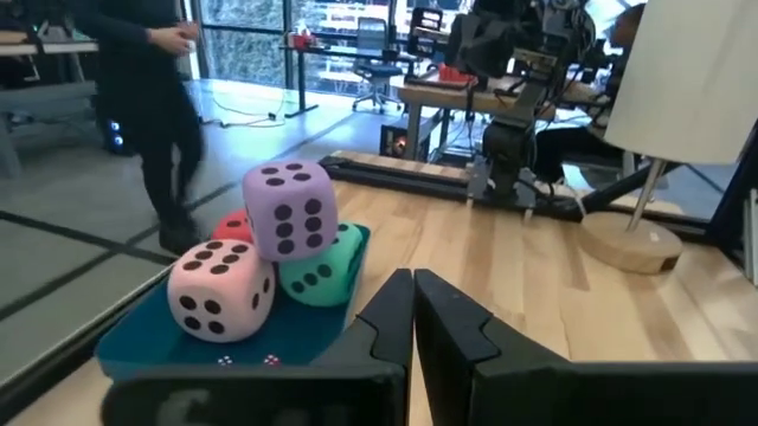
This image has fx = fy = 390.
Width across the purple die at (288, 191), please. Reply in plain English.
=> The true width of the purple die at (288, 191) is 8.0cm.
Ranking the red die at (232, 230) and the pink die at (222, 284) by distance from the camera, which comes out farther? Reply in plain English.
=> As for the red die at (232, 230) and the pink die at (222, 284), the farther away is the red die.
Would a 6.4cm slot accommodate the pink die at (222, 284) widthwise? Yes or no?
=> No
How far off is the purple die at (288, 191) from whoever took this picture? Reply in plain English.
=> The range from the camera to the purple die at (288, 191) is 34.9cm.
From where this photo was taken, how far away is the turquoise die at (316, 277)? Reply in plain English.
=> The range from the camera to the turquoise die at (316, 277) is 42.1cm.
